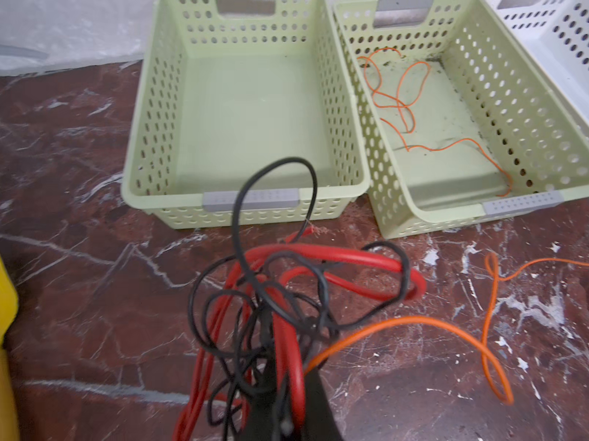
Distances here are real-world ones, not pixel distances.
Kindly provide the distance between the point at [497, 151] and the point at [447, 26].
18.9 cm
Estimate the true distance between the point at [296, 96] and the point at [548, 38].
46.2 cm
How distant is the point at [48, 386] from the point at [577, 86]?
77.9 cm
